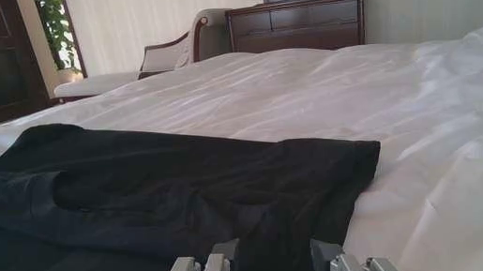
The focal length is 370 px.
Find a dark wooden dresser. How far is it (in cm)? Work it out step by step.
Pixel: (328, 22)
Endpoints: (231, 36), (363, 17)
Size in the image = √((363 - 231)² + (36 - 17)²) = 133 px
Actual size ≈ 112.2 cm
Distance = focal length × actual size / size in the image = 370 × 112.2 / 133 = 312.1 cm
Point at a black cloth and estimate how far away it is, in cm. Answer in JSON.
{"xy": [80, 218], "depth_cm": 35.2}
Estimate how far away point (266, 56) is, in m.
1.439
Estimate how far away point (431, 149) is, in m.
0.434
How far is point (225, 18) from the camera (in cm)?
320.0
